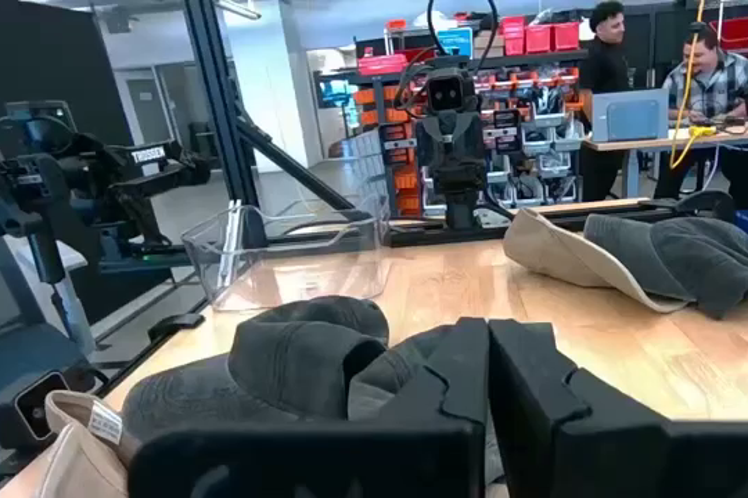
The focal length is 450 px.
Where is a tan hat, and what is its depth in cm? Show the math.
Position in the image: (545, 248)
Edge pixels: (510, 228), (668, 312)
Span in pixels = √((668 − 510)² + (312 − 228)²) = 179 px
Actual span ≈ 20.3 cm
Depth = focal length × actual span ÷ span in pixels = 450 × 20.3 ÷ 179 = 51.0 cm
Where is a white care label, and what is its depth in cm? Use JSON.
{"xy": [104, 423], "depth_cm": 30.8}
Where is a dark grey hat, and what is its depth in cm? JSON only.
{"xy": [277, 381], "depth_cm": 30.9}
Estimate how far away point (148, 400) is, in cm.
32.5
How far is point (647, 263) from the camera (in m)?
0.498
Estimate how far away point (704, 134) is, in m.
2.394
